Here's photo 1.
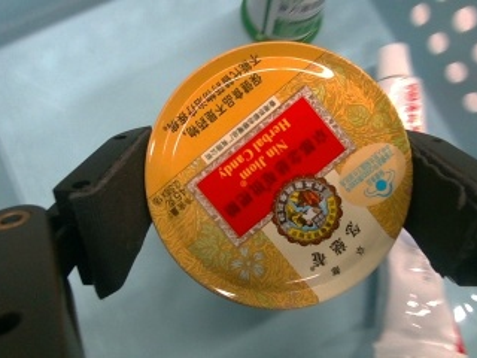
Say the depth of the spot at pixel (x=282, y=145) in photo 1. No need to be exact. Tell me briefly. Its depth is about 8 cm.
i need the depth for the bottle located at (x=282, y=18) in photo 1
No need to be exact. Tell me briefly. Estimated at 13 cm.
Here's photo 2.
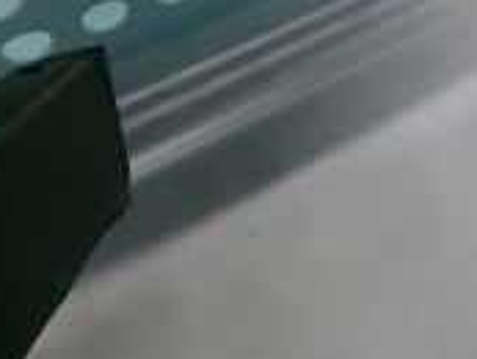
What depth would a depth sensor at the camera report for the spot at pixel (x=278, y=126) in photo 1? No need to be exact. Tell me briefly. It's 8 cm away.
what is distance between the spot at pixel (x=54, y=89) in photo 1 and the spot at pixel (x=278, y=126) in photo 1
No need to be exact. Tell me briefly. About 13 cm apart.
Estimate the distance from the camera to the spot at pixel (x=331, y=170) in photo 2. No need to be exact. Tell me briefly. Approximately 13 cm.
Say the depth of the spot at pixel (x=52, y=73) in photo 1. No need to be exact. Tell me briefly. About 16 cm.
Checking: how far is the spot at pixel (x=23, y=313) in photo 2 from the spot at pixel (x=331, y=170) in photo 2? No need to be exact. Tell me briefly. 8 cm
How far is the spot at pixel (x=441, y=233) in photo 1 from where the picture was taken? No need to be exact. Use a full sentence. The spot at pixel (x=441, y=233) in photo 1 sits about 7 cm away.
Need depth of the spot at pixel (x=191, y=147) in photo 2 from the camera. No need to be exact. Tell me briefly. It's about 14 cm away.
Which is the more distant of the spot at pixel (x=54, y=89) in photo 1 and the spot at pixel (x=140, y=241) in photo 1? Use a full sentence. The spot at pixel (x=54, y=89) in photo 1 is the more distant one.
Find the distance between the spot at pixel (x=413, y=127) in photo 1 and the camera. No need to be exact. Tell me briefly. About 13 cm.
